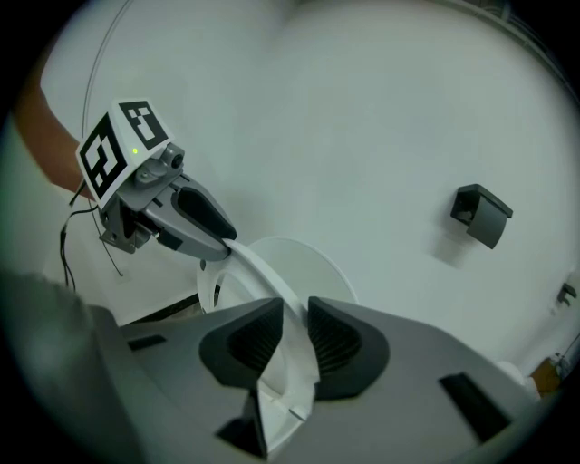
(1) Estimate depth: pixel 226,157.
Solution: 26.2 inches
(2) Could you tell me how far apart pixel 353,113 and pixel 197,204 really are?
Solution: 21.7 inches
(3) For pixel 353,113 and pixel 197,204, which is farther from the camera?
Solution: pixel 353,113
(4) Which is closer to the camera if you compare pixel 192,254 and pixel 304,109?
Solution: pixel 192,254
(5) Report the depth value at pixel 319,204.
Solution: 19.6 inches
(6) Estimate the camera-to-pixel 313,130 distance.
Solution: 17.8 inches
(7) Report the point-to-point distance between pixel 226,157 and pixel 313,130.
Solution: 19.9 inches
